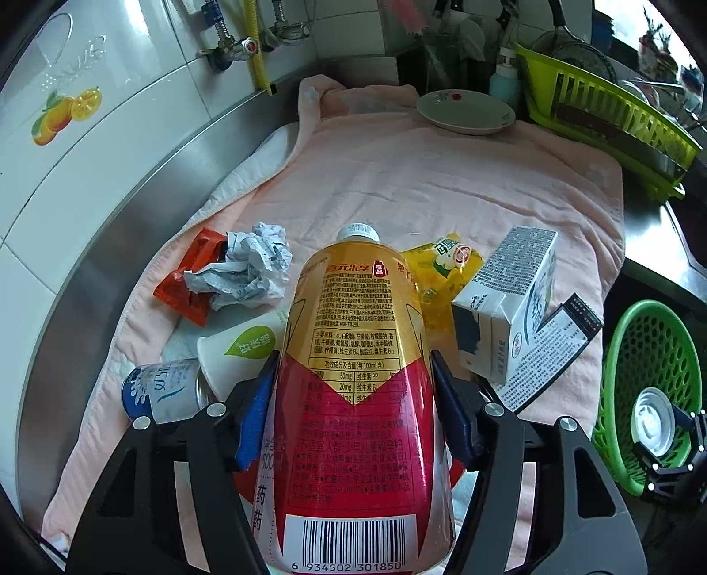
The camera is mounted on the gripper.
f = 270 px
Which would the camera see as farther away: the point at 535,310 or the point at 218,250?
the point at 218,250
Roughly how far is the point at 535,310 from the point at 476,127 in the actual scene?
roughly 15 inches
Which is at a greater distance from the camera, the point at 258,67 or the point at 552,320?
the point at 258,67
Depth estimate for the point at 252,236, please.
roughly 8 inches
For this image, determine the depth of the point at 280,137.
roughly 15 inches
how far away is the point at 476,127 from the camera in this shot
roughly 15 inches
